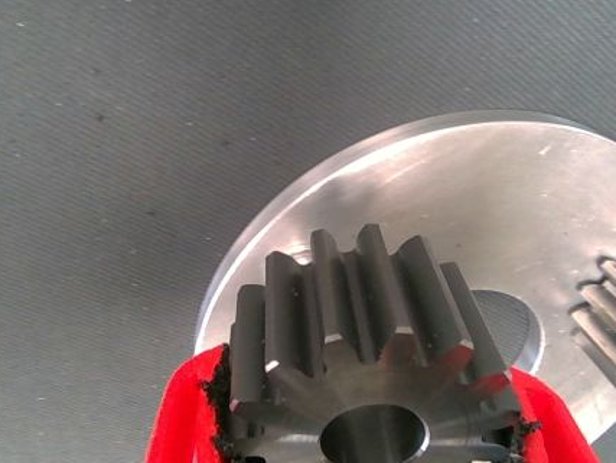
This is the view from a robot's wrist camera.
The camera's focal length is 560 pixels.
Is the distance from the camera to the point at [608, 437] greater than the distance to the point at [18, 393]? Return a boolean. true
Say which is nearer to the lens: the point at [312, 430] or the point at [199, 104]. the point at [312, 430]
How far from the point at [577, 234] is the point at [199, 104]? 91 millimeters
